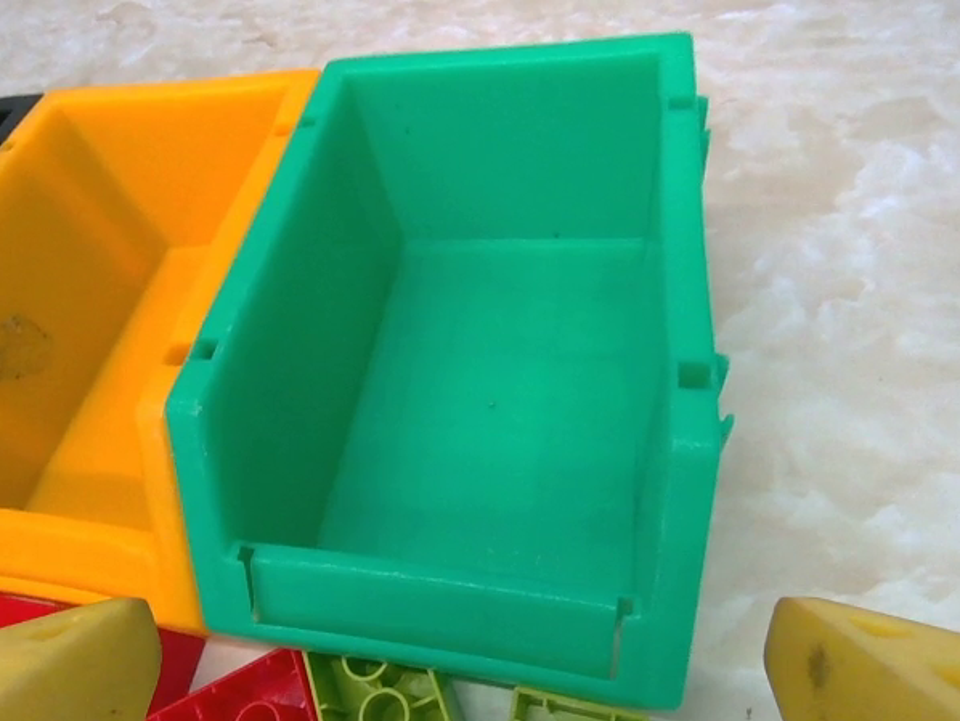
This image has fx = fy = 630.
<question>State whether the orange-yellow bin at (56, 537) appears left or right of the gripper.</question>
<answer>left</answer>
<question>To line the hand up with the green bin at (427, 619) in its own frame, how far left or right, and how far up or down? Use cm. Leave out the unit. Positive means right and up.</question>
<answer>[-0.8, -4.3]</answer>
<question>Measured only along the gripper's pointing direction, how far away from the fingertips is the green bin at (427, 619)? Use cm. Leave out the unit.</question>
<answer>4.4</answer>
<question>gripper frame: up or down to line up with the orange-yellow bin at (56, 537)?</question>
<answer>down</answer>
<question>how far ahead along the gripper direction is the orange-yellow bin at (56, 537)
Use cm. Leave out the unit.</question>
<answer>7.9</answer>
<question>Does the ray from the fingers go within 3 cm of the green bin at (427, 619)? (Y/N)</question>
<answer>N</answer>
